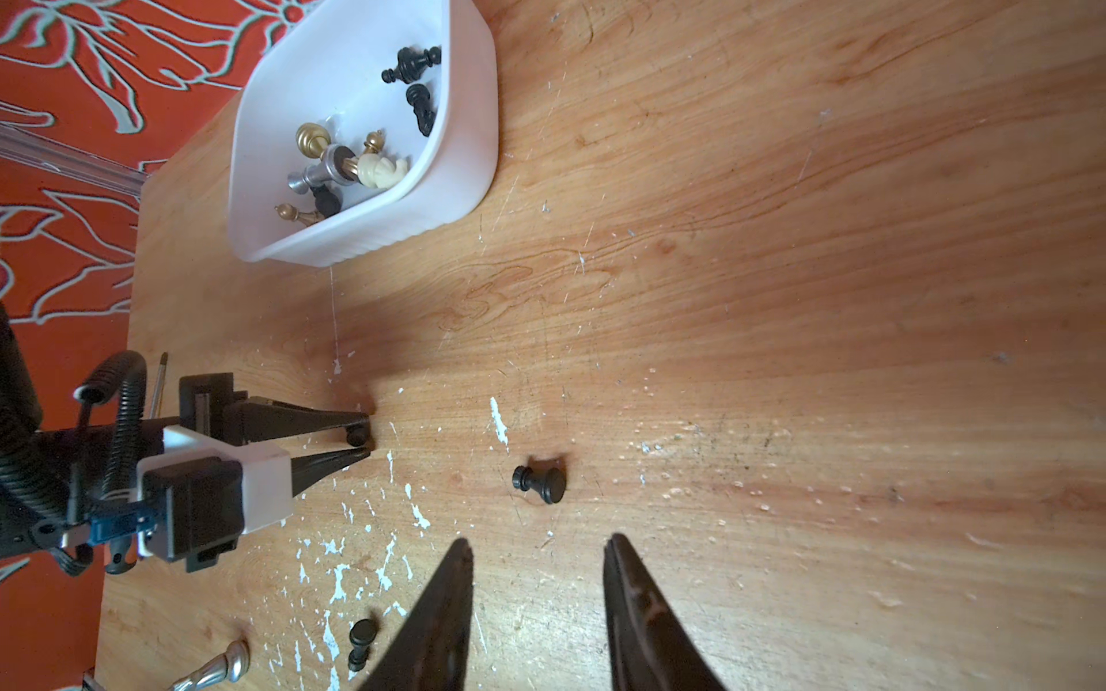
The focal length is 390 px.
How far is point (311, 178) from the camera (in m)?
0.339
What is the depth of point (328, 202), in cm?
34.2
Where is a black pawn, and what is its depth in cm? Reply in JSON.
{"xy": [547, 483], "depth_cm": 20.4}
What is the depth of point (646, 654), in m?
0.065
